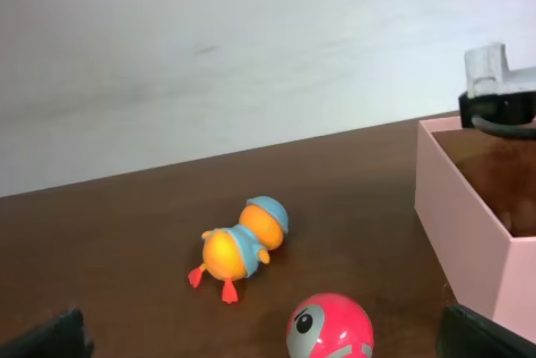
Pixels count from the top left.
- If some code reports x(the orange-and-blue duck toy) < x(the ball) for this photo, which way across the image, left or right, does its x-axis run?
A: left B: right
- B
- If x runs from the photo's left edge rightward, is the ball's x minus the orange-and-blue duck toy's x negative?
A: yes B: no
- B
- If the camera's near clipping plane were pushed steadily outward, which of the orange-and-blue duck toy or the ball would get clipped first?
A: the orange-and-blue duck toy B: the ball
- B
- Is it correct to say that the ball sits nearer to the camera than the orange-and-blue duck toy?
A: no B: yes
- B
